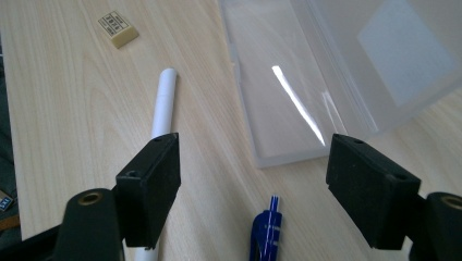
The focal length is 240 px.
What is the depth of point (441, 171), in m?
0.149
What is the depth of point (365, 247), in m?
0.134
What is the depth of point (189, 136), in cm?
17.2
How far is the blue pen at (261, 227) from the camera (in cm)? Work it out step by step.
Physical span ≈ 1.5 cm
Edge pixels: (251, 226), (278, 230)
Span in the image = √((278 - 251)² + (230 - 226)²) = 27 px
Distance = focal length × physical span / span in the image = 240 × 1.5 / 27 = 13.3 cm
